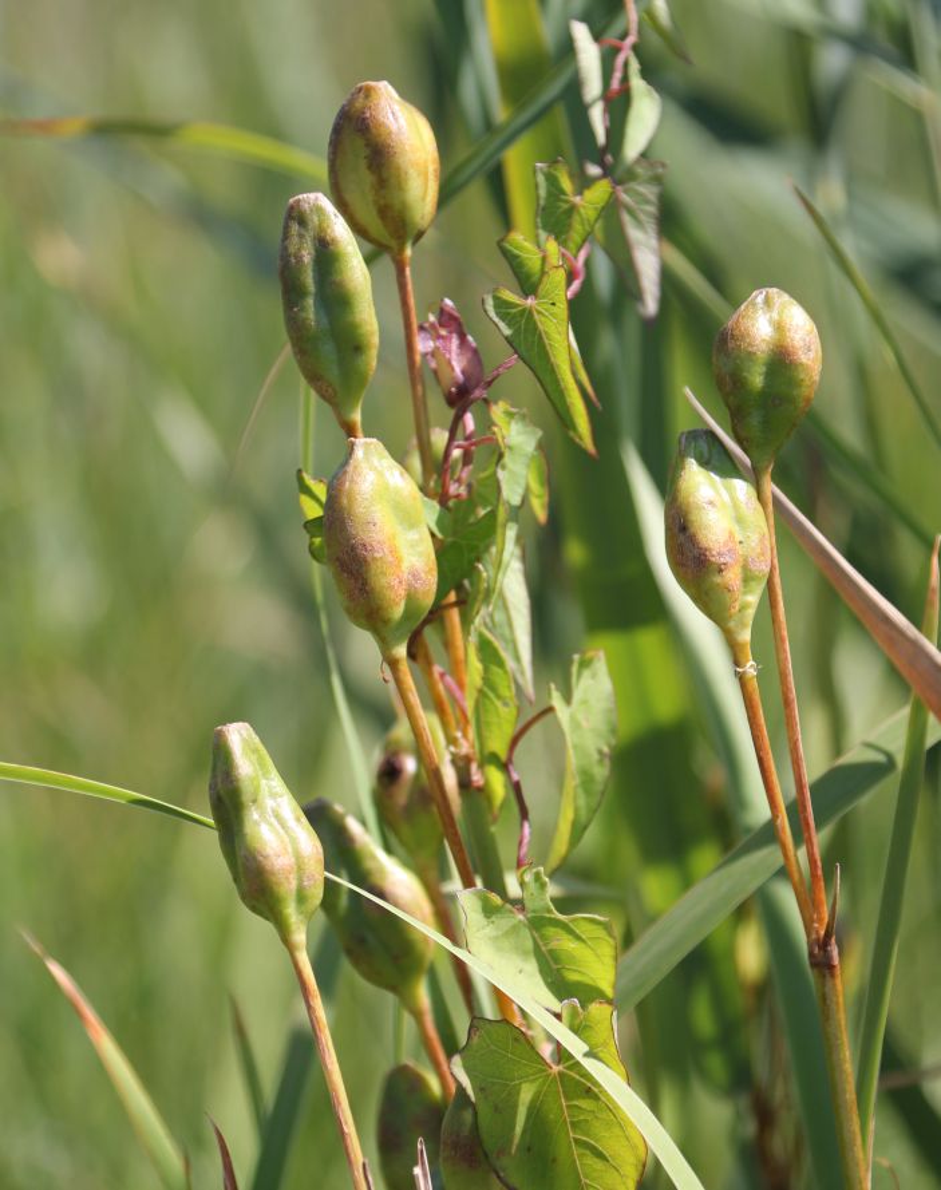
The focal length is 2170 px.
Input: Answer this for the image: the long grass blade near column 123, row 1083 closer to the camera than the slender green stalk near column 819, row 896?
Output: nope
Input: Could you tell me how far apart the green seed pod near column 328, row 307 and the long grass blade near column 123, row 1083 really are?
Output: The distance is about 6.7 inches.
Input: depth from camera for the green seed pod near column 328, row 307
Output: Somewhere near 14.0 inches.
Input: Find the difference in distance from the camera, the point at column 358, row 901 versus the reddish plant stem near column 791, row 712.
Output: I'd say 2.1 inches.
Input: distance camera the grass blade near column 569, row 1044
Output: Roughly 13.3 inches from the viewpoint.
